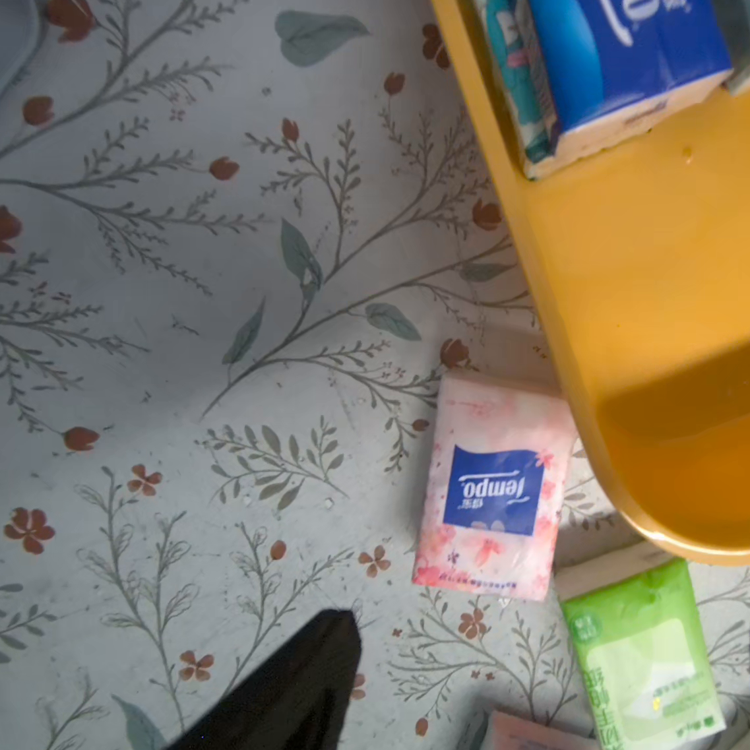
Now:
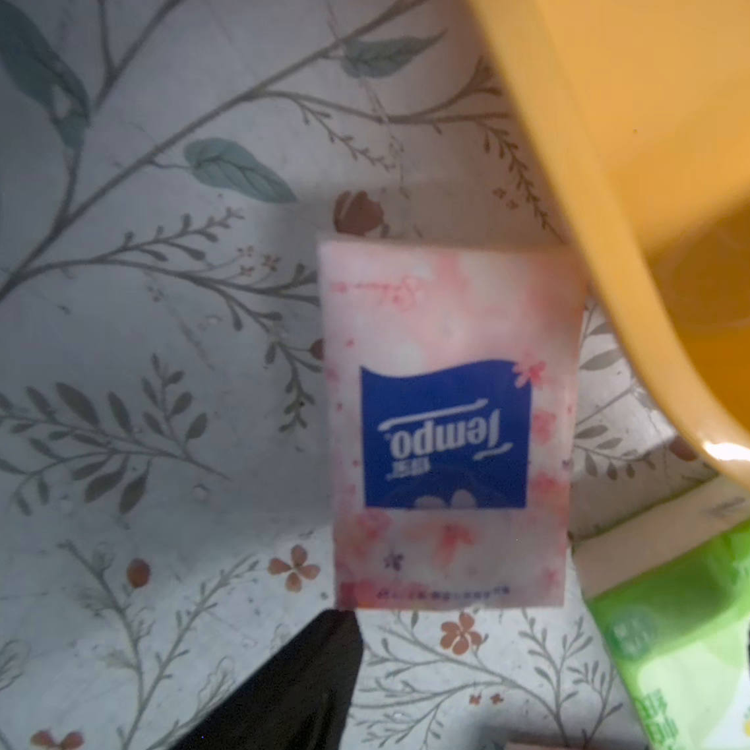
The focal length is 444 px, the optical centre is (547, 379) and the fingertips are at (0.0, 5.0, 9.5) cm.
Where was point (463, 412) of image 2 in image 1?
[505, 476]
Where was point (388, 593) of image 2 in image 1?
[445, 577]
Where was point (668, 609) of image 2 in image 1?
[610, 613]
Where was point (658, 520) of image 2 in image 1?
[611, 559]
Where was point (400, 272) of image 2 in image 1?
[484, 398]
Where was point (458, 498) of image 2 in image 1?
[495, 525]
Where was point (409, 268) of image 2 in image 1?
[489, 397]
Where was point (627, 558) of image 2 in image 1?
[588, 579]
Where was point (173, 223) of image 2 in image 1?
[351, 344]
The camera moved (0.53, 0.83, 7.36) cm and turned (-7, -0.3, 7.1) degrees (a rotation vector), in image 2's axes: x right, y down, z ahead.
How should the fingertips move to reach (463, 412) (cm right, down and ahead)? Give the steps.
Match in image 1: (505, 476)
Lens distortion: small
With the camera's turn undone = (505, 476) rotated by (7, 0.3, -7.1) degrees = (517, 425)
Shift in x = 517 - 463 = 54 px
Pixels from centre = 517 - 547 = -30 px
Depth = (focal length * move right - pixels from centre * move ahead) / shift = (444 * 0.53 - (-30) * 7.36) / 54 = (235.32 - (-220.8)) / 54 = 456.12 / 54 = 8.4 cm
Right of the camera = (x - centre x) * depth / focal length = (463 - 547) * 8.4 / 444 = -1.6 cm
Down from the camera = (y - centre y) * depth / focal length = (412 - 379) * 8.4 / 444 = 0.6 cm
Offset = (right, down, depth) - fingertips = (-1.6, 0.6, 8.4) - (0.0, 5.0, 9.5) = (-1.6, -4.4, -1.1) cm
Between the fingers? no
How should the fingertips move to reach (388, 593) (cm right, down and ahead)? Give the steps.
Match in image 1: (445, 577)
Lens distortion: small
With the camera's turn undone = (445, 577) rotated by (7, 0.3, -7.1) degrees = (473, 525)
Shift in x = 473 - 388 = 85 px
Pixels from centre = 473 - 547 = -74 px
Depth = (focal length * move right - pixels from centre * move ahead) / shift = (444 * 0.53 - (-74) * 7.36) / 85 = (235.32 - (-544.64)) / 85 = 779.96 / 85 = 9.2 cm
Right of the camera ~ -3.3 cm
Down from the camera ~ 4.1 cm
Offset = (right, down, depth) - fingertips = (-3.3, 4.1, 9.2) - (0.0, 5.0, 9.5) = (-3.3, -0.9, -0.3) cm
Between the fingers? maybe
